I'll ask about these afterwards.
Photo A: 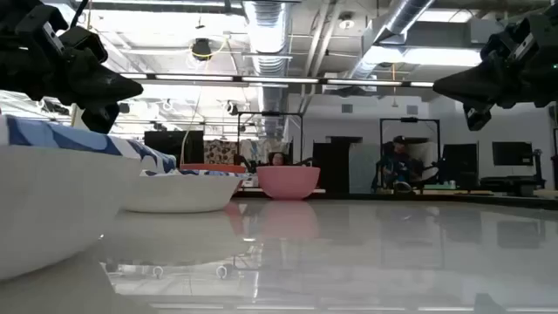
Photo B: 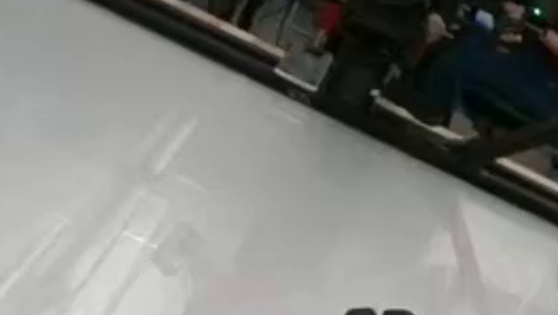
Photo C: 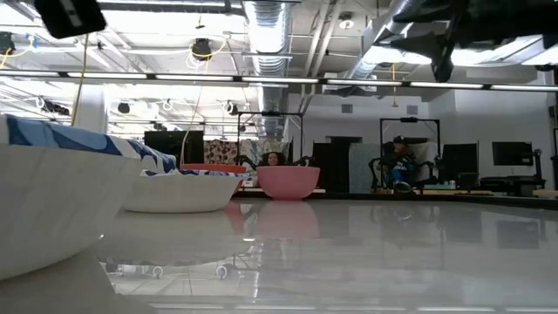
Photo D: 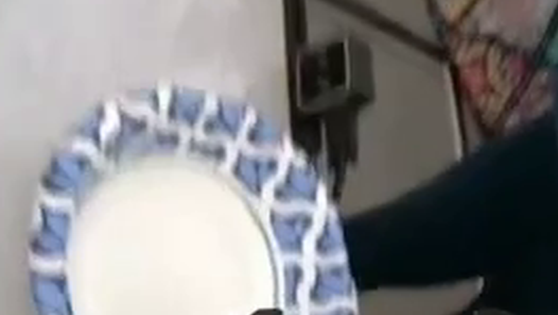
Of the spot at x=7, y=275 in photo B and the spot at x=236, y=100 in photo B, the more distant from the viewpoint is the spot at x=236, y=100 in photo B.
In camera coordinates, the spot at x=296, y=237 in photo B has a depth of 48.0 cm.
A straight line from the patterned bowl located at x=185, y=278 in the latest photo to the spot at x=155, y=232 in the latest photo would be 2.7 cm long.
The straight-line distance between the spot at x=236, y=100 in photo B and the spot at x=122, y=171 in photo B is 25.0 cm.
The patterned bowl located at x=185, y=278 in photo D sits 34.3 cm from the camera.
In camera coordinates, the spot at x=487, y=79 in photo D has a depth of 233.1 cm.
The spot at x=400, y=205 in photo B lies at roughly 62.3 cm from the camera.
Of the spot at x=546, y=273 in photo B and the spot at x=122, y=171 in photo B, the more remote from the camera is the spot at x=546, y=273 in photo B.
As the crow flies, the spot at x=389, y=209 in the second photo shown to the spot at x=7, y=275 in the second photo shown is 36.6 cm.
